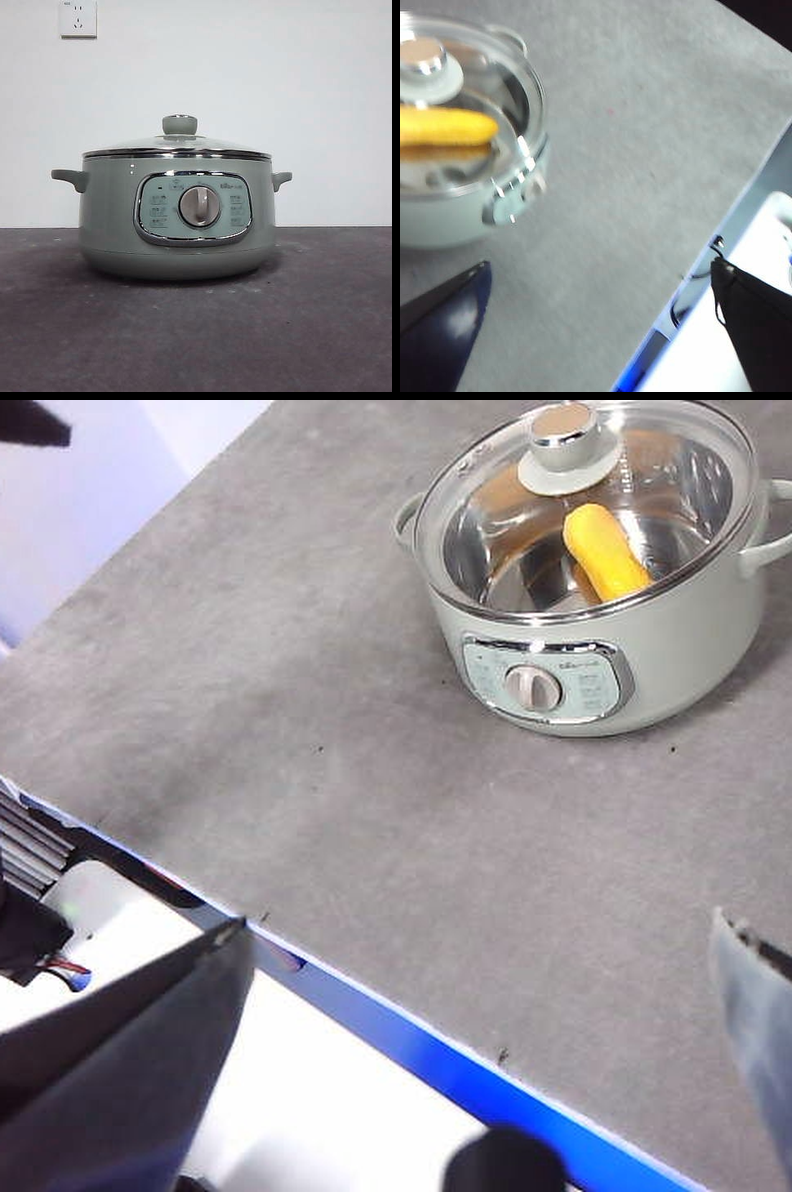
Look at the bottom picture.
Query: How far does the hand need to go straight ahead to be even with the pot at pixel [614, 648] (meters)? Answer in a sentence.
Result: Depth-wise, along the approach, the pot at pixel [614, 648] lies in front of the fingers by 0.349 m.
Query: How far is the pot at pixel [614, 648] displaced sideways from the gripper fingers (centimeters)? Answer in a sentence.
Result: To be in line with the pot at pixel [614, 648], the fingertips should slide 7.5 cm to the right.
